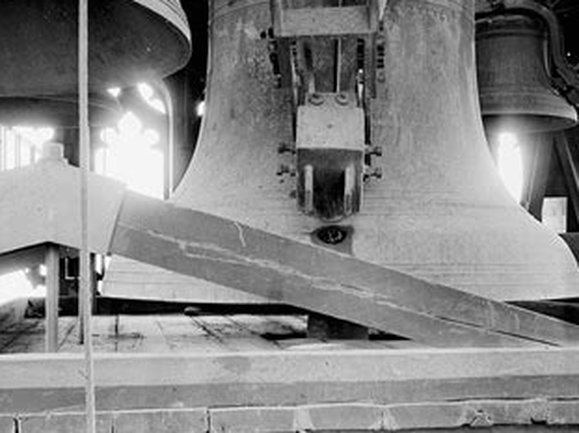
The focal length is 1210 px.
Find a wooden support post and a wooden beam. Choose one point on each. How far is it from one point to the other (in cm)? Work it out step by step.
Wooden support post: pixel (53, 300), depth ≈ 487.6 cm
Wooden beam: pixel (326, 279), depth ≈ 483.3 cm
Difference across the image ≈ 110.2 cm
Depth difference = 487.6 - 483.3 = 4.3 cm
Total distance = sqrt(difference across the image^2 + depth difference^2) = sqrt(110.2^2 + 4.3^2) = 110.3 cm
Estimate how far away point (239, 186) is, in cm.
568.6
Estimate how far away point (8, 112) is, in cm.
639.6
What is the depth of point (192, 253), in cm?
471.5
